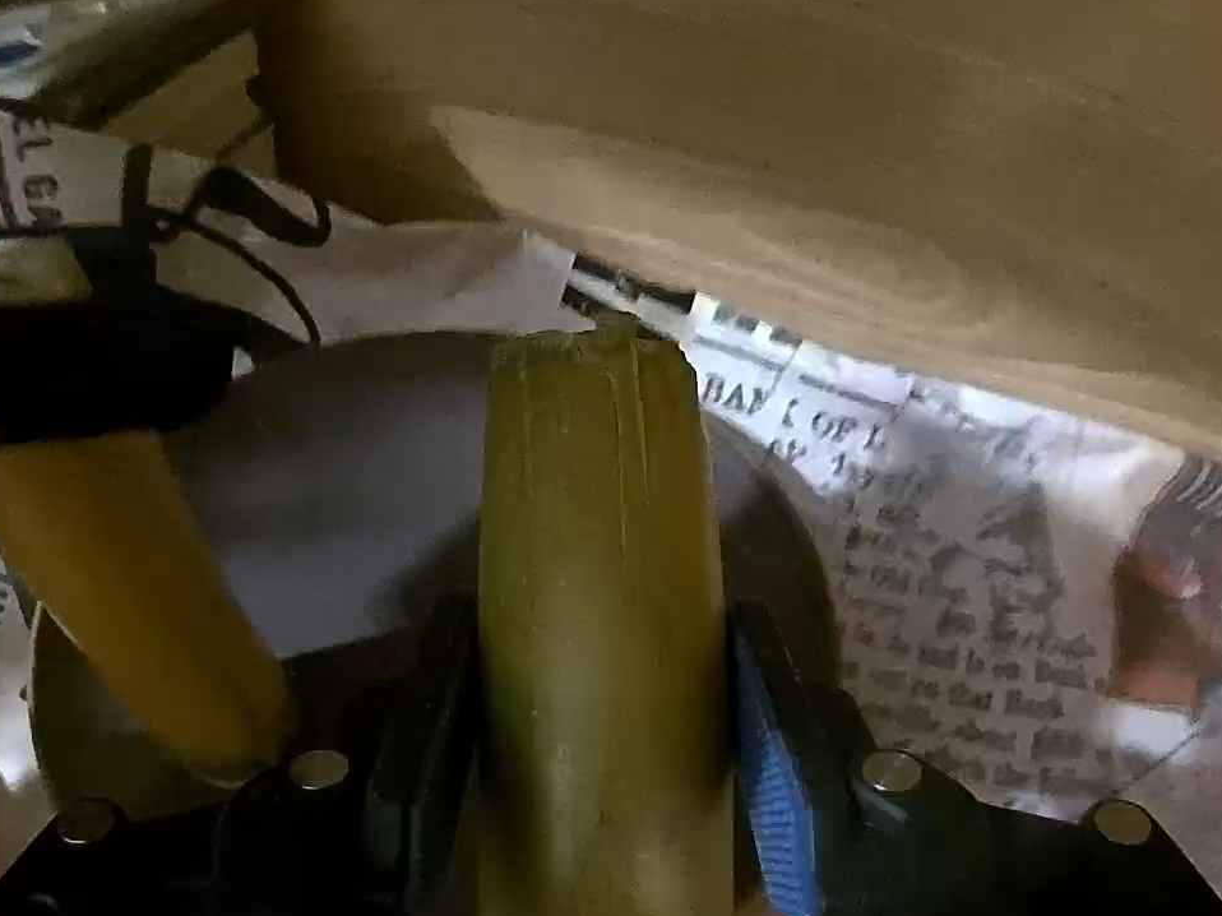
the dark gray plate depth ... 0.21 m
